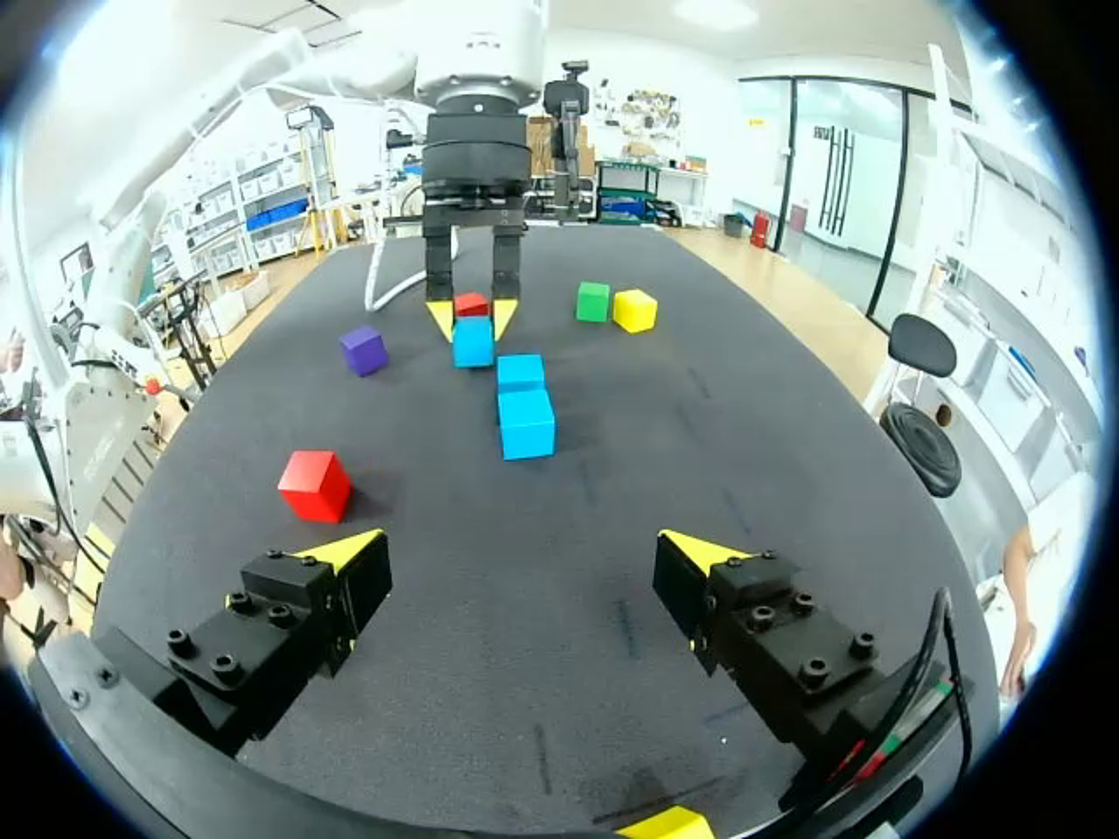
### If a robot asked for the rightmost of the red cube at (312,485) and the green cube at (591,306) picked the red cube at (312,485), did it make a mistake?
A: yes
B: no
A

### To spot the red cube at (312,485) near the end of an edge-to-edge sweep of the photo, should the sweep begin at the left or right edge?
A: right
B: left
A

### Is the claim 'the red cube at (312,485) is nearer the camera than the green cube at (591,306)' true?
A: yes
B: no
A

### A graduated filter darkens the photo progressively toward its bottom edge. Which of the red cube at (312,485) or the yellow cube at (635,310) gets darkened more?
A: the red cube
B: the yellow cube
A

